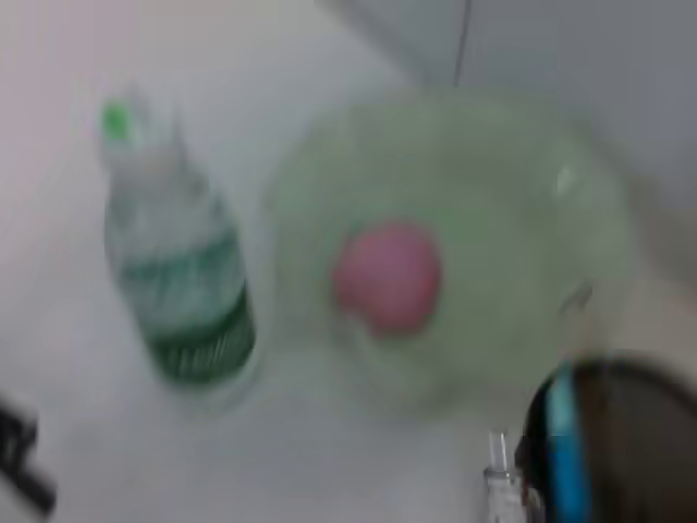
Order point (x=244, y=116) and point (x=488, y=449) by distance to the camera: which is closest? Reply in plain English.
The nearer to the camera, of point (x=244, y=116) and point (x=488, y=449), is point (x=488, y=449).

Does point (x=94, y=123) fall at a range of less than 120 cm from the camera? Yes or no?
Yes

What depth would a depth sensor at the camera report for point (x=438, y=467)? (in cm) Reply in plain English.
In this image, the depth of point (x=438, y=467) is roughly 35.2 cm.

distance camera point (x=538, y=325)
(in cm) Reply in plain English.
The estimated depth of point (x=538, y=325) from the camera is 40.0 cm.

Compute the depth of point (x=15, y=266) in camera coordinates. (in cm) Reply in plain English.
The camera is separated from point (x=15, y=266) by 42.5 cm.

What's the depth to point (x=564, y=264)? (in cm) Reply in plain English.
The camera is separated from point (x=564, y=264) by 42.2 cm.

